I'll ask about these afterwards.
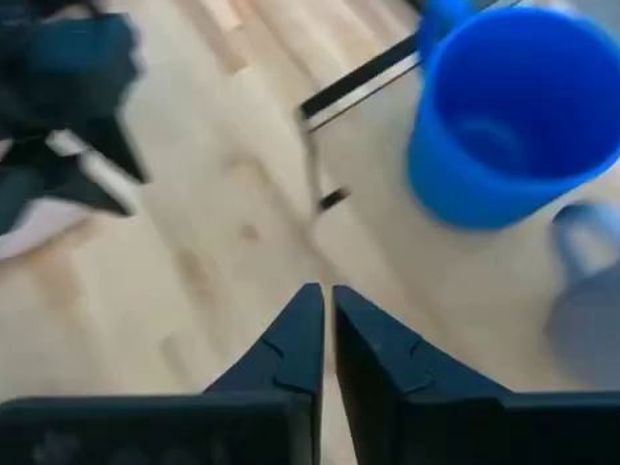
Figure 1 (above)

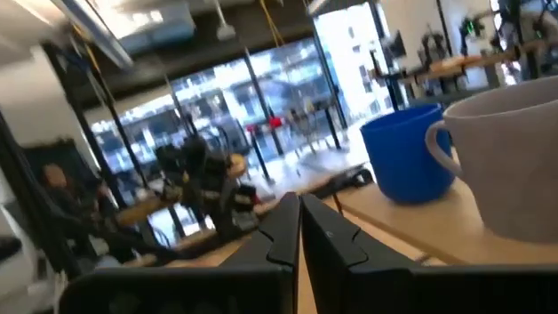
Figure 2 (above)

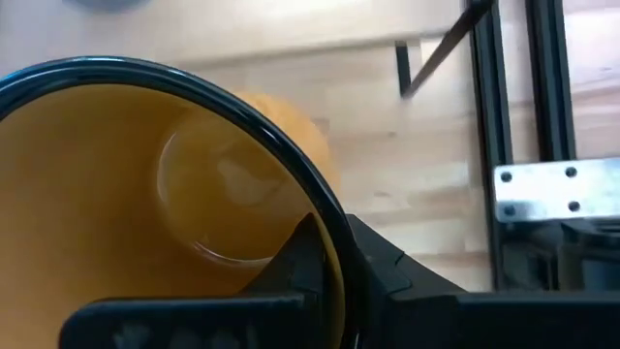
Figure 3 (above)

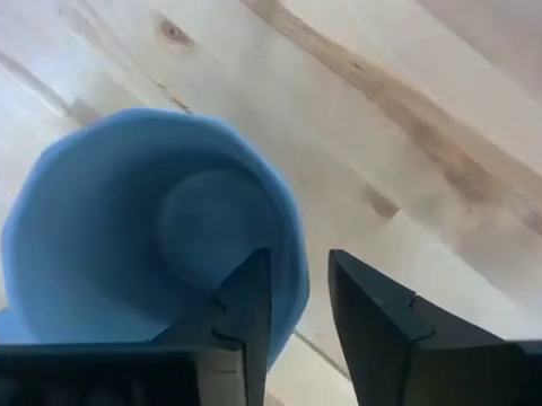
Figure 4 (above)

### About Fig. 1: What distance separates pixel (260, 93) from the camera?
About 46.1 cm

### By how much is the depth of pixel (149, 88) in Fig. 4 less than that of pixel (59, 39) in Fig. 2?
376.3 cm

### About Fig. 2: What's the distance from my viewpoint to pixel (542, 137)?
About 17.2 cm

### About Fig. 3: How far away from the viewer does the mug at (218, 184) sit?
About 15.4 cm

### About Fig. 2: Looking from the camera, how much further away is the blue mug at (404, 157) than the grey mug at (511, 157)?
About 10.5 cm

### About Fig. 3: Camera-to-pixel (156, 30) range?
About 35.1 cm

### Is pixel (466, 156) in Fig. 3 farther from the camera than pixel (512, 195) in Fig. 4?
Yep

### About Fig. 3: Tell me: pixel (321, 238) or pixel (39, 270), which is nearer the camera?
Pixel (321, 238)

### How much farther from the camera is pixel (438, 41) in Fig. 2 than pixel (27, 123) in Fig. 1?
353.5 cm

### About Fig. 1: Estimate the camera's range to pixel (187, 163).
About 44.6 cm

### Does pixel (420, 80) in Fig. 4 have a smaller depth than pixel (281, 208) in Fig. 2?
Nope

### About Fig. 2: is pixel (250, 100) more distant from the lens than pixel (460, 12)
Yep

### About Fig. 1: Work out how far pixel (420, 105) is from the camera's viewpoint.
About 19.5 cm

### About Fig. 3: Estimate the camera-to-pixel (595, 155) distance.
About 30.5 cm

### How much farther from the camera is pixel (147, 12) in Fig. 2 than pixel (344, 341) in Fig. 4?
358.4 cm

